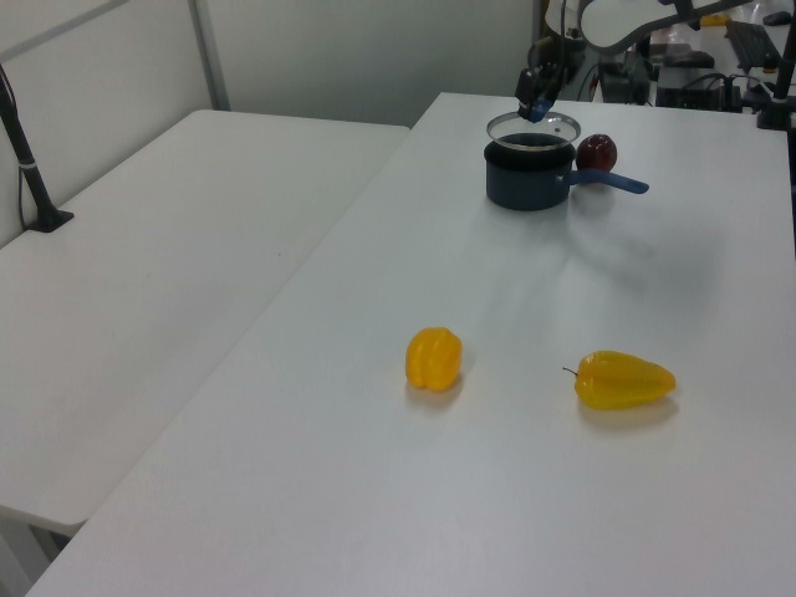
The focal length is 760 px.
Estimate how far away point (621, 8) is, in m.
1.025
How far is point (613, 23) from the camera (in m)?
1.037
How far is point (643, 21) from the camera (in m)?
1.021
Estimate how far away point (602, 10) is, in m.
1.038
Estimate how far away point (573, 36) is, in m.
1.183
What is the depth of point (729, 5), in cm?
95.8
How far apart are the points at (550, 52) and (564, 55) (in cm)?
2.3
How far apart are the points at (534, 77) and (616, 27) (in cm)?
22.6
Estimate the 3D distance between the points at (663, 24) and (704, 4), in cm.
5.7
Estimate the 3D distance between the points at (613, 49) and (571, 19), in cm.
13.6
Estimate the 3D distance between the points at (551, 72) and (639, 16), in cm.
26.5
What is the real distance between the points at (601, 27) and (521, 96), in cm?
26.0
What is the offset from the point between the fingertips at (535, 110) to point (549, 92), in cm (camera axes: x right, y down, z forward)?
2.4, -3.1, -0.3
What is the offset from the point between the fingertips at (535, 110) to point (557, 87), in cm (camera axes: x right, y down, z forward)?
3.5, -3.4, -2.3
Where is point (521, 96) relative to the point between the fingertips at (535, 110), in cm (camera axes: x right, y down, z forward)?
-3.6, -0.6, -7.0
